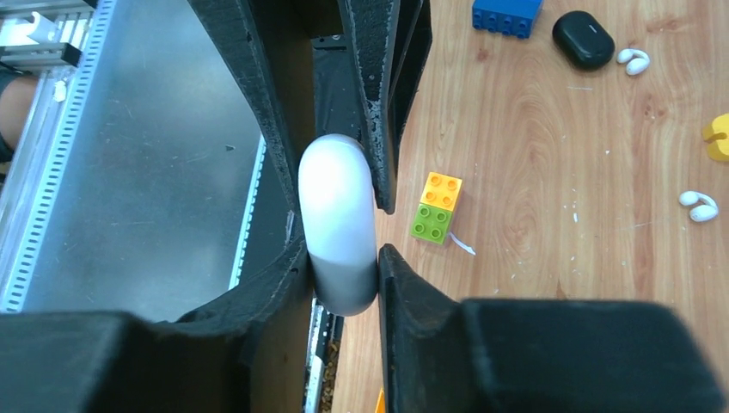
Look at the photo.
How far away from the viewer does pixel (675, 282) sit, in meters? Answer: 0.31 m.
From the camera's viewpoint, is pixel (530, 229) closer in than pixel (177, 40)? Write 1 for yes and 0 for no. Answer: 1
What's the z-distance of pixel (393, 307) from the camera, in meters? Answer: 0.08 m.
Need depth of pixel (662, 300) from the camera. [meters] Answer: 0.31 m.
